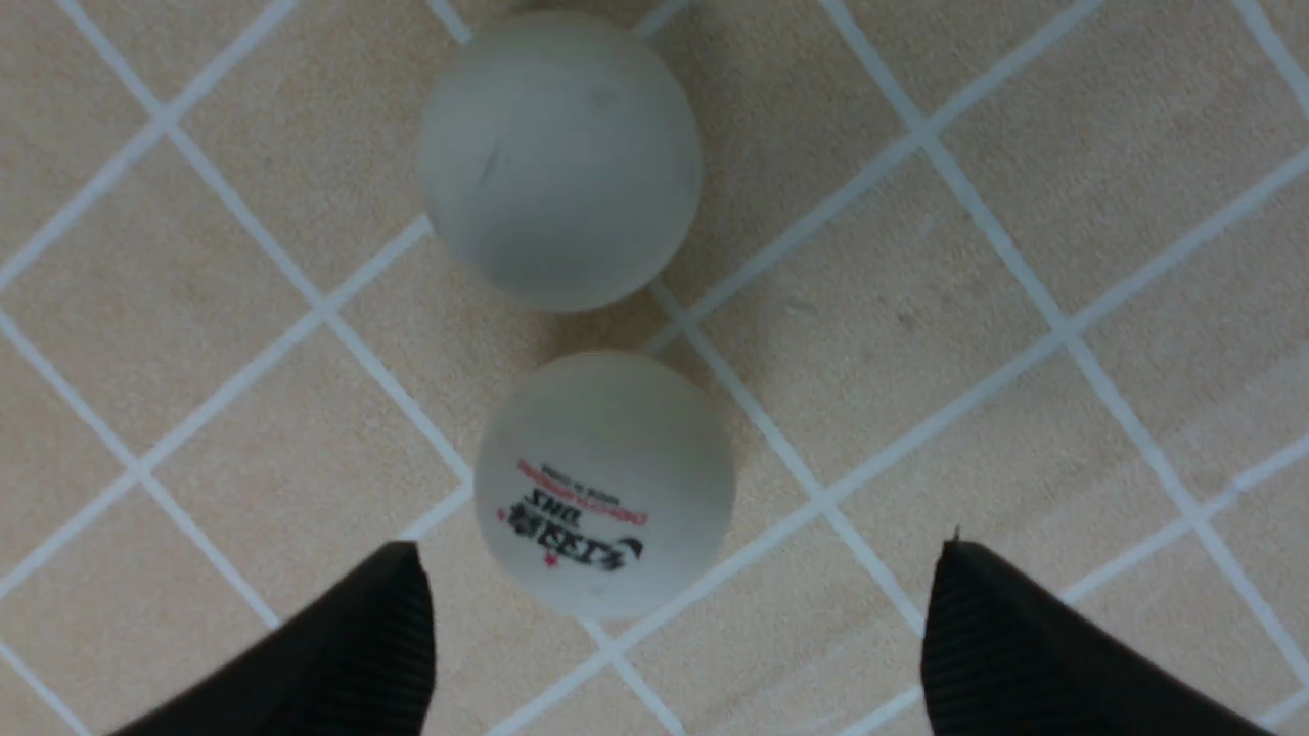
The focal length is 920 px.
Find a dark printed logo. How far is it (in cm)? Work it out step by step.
Position in the image: (562, 530)
Edges: (509, 509), (621, 568)
Apparent span = √((621 − 509)² + (568 − 509)²) = 127 px
Physical span ≈ 1.7 cm
Depth = focal length × physical span / apparent span = 920 × 1.7 / 127 = 12.3 cm
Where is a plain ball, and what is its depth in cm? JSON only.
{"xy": [561, 158], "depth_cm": 11.2}
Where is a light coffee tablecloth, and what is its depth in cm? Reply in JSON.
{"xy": [1024, 203], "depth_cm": 14.6}
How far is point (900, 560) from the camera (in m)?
0.160
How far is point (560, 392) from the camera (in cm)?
12.6
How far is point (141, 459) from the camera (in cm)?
16.5
